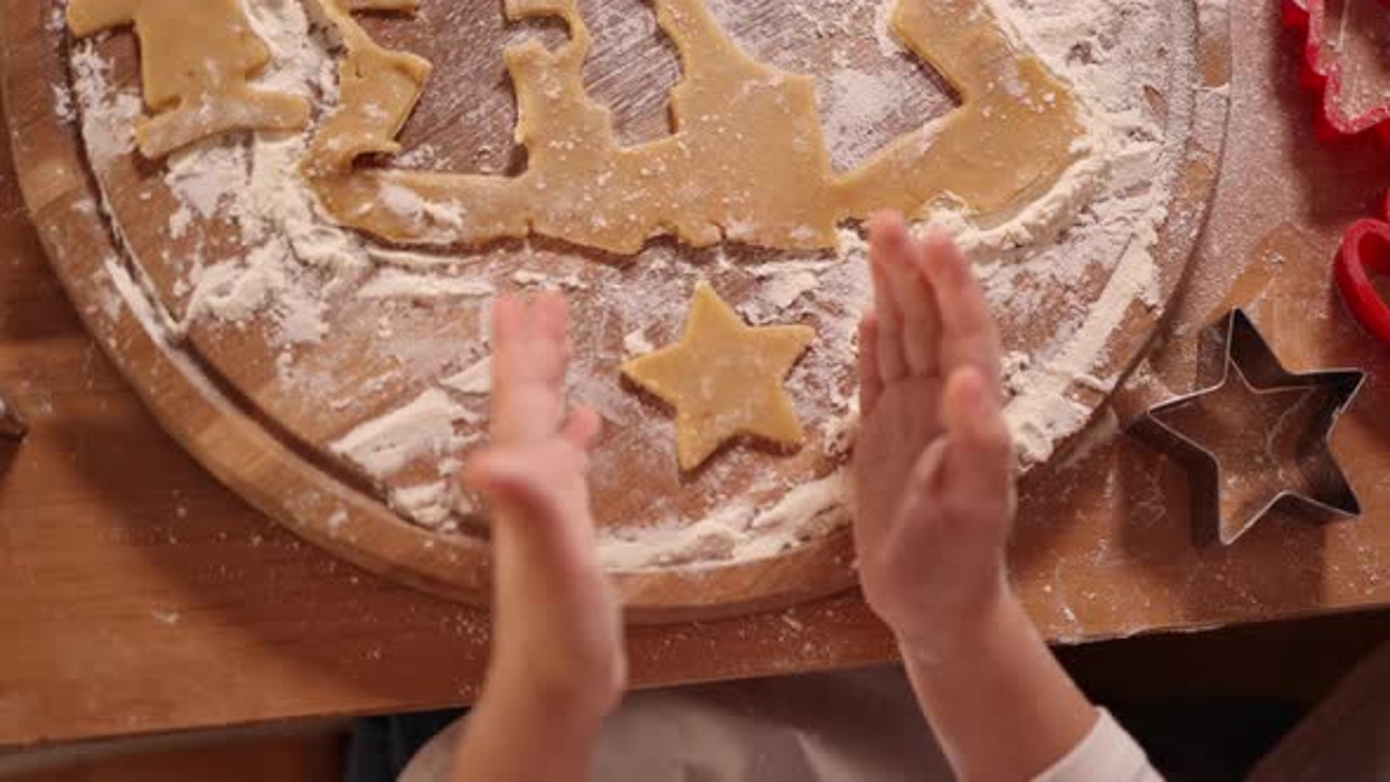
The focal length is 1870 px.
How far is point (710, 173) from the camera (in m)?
0.602
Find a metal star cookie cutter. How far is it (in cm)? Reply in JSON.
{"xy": [1311, 441], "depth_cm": 59.3}
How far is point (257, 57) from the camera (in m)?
0.595
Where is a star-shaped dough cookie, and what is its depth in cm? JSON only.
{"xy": [724, 380], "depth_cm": 57.9}
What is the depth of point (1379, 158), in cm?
64.0
